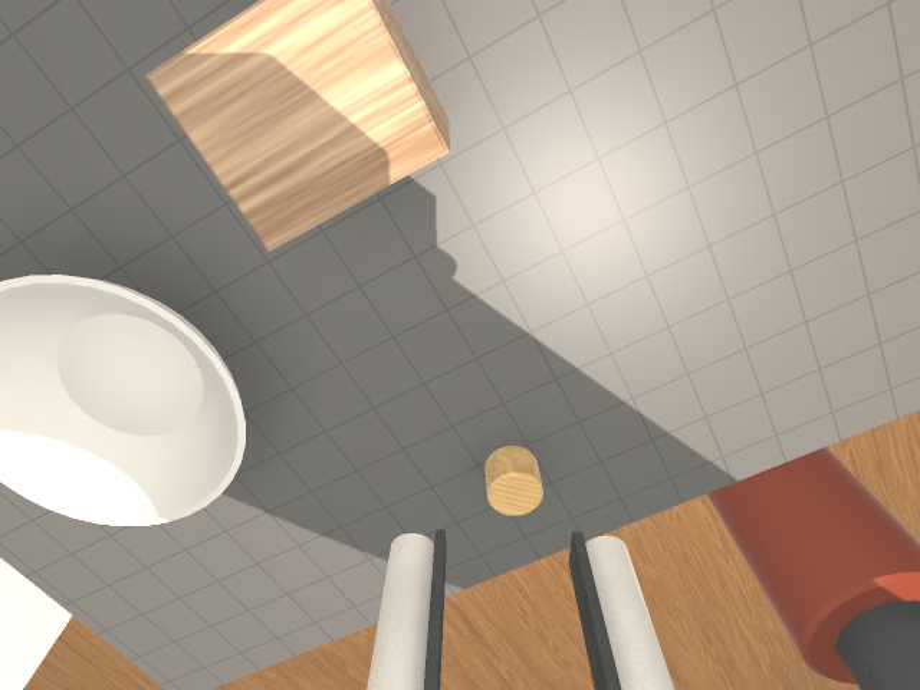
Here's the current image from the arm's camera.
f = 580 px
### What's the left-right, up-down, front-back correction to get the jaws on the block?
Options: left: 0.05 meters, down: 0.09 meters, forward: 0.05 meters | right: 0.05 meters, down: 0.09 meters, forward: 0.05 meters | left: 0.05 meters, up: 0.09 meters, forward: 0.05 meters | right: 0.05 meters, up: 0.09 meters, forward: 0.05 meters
left: 0.05 meters, up: 0.09 meters, forward: 0.05 meters

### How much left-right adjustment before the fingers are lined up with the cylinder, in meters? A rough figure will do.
Right: 0.01 meters

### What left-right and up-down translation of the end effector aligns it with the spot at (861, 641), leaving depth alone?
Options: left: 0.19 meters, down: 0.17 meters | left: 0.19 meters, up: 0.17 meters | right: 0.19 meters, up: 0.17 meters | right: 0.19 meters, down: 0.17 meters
right: 0.19 meters, down: 0.17 meters

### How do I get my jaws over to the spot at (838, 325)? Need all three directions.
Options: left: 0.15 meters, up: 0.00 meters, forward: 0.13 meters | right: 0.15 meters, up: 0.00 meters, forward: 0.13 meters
right: 0.15 meters, up: 0.00 meters, forward: 0.13 meters

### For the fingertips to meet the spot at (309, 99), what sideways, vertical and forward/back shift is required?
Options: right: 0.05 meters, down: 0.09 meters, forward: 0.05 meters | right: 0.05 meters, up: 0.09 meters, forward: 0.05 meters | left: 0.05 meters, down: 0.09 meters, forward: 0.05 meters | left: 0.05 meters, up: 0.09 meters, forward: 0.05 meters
left: 0.05 meters, up: 0.09 meters, forward: 0.05 meters

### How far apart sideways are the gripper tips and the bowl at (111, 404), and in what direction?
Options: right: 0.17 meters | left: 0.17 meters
left: 0.17 meters

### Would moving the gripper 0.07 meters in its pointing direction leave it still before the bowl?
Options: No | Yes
Yes

